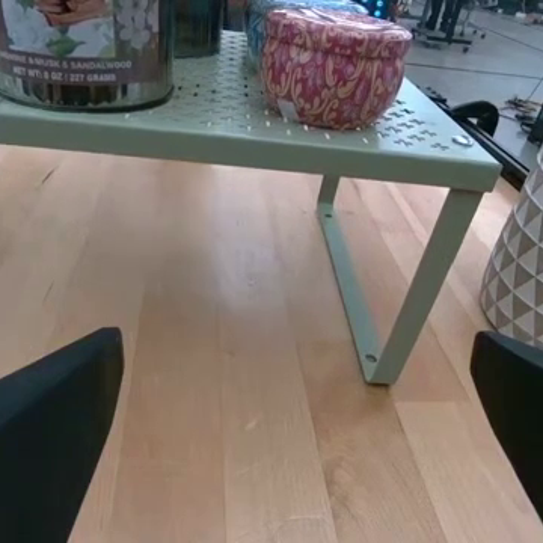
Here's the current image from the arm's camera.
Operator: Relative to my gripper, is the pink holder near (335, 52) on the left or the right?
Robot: right
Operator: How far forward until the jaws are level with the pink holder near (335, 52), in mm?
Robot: 106 mm
